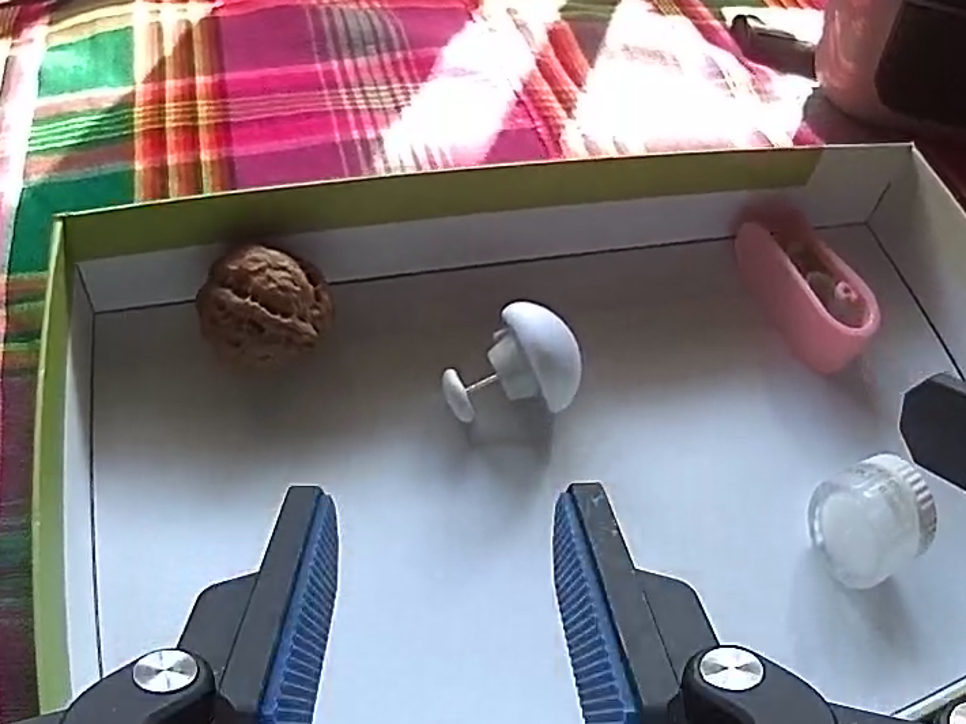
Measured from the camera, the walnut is 0.176 metres away.
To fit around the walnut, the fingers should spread 0.028 metres.
